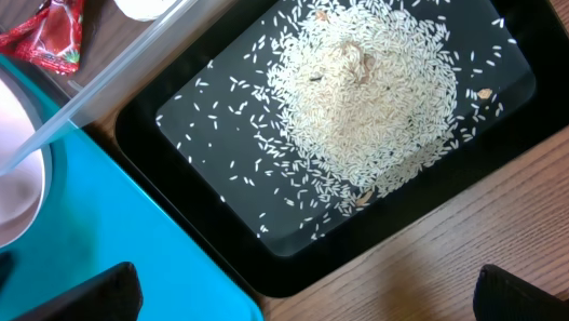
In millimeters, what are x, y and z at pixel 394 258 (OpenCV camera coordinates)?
(96, 85, 300)

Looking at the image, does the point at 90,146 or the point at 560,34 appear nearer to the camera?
the point at 560,34

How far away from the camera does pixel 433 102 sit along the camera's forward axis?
0.250 m

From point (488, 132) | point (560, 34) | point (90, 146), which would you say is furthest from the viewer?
point (90, 146)

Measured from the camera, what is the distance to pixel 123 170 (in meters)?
0.293

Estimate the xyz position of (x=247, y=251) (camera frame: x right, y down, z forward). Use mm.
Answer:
(-30, 76, 297)

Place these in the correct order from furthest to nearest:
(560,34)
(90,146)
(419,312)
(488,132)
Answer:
1. (419,312)
2. (90,146)
3. (488,132)
4. (560,34)

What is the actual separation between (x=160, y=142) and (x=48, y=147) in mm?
98

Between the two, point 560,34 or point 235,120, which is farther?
point 235,120

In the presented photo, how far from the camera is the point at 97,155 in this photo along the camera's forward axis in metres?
0.300

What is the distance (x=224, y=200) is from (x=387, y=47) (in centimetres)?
17.7

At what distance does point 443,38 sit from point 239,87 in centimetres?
15.1

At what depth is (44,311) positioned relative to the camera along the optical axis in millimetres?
69

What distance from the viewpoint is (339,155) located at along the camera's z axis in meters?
0.273

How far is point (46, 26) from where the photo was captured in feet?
0.824

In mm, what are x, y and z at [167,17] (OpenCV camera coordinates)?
(-55, -67, 167)

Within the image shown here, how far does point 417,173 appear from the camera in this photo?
27.1 cm

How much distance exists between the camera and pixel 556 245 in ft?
0.913

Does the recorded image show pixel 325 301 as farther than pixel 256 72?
Yes

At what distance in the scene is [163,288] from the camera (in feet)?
1.111

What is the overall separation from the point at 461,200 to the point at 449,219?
1.9cm

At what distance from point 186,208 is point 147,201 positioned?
5.7 cm
